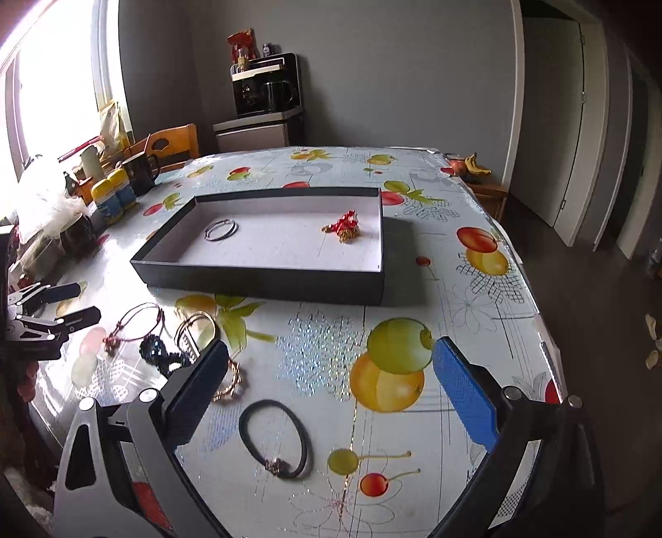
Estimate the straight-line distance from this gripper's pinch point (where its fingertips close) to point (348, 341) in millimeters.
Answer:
74

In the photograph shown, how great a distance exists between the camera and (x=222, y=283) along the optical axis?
0.772 feet

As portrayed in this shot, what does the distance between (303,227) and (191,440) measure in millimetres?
273

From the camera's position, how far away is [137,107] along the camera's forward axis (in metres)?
0.805

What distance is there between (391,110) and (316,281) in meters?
1.379

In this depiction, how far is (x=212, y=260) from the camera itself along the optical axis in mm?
290

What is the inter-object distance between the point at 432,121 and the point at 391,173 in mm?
1068

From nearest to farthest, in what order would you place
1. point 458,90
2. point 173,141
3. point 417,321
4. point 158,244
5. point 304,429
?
point 304,429
point 417,321
point 158,244
point 173,141
point 458,90

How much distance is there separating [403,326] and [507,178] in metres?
1.656

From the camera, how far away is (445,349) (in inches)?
3.77

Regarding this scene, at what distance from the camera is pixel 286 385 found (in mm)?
173

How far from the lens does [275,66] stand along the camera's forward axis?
0.982 m

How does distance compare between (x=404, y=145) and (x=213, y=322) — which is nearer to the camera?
(x=213, y=322)

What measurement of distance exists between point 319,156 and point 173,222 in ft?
1.284

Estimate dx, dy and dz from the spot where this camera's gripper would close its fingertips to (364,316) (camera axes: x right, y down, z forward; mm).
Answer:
(31, 2, 88)

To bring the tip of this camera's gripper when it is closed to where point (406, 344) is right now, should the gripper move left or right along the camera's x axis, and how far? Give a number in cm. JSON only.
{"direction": "right", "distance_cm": 6.2}

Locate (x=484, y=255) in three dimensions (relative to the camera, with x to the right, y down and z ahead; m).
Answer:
(0.188, -0.019, 0.264)

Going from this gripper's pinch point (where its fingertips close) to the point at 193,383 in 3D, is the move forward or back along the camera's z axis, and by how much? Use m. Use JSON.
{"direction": "back", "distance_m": 0.053}

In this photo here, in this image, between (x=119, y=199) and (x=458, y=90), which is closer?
(x=119, y=199)

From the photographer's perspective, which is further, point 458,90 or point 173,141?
point 458,90

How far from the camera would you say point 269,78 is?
1.060 metres

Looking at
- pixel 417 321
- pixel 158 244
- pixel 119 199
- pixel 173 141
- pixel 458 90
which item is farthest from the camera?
pixel 458 90

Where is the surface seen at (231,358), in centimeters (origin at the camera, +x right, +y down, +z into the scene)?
(-8.0, 7.2, 19.2)

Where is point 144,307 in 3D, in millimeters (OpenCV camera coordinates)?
(-216, 42, 240)

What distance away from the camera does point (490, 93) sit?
95.9cm

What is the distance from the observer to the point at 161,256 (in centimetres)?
29.9

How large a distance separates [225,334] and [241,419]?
83mm
